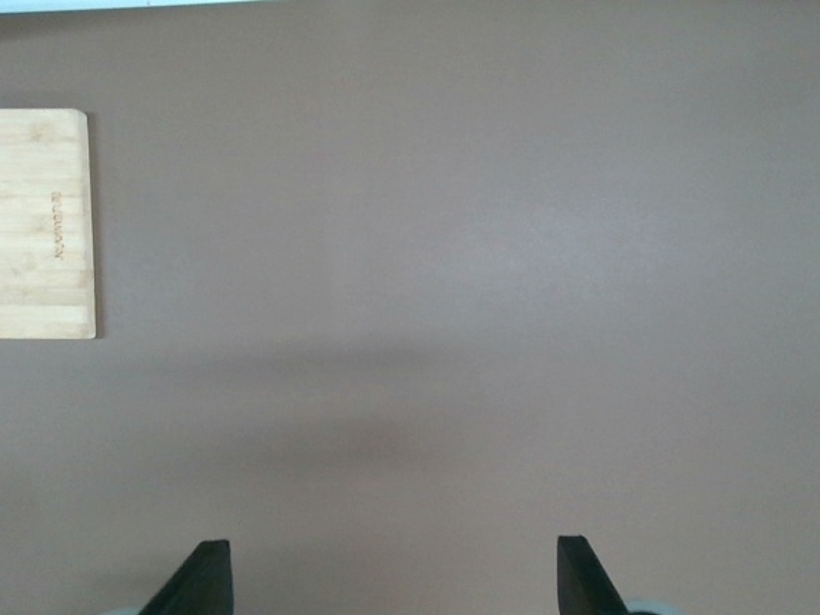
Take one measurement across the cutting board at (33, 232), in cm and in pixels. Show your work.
Actual span ≈ 23.9 cm
Edges: (33, 110), (33, 338)
Span in the image = 338 - 110 = 228 px
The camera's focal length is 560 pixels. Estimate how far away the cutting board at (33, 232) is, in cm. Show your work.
Distance from the camera = focal length · actual span / span in the image = 560 · 23.9 / 228 = 58.7 cm
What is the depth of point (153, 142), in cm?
58.3
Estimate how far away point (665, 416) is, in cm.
58.1
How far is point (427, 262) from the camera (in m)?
0.580
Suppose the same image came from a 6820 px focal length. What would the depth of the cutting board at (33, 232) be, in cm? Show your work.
Distance from the camera = focal length · actual span / span in the image = 6820 · 23.9 / 228 = 714.9 cm
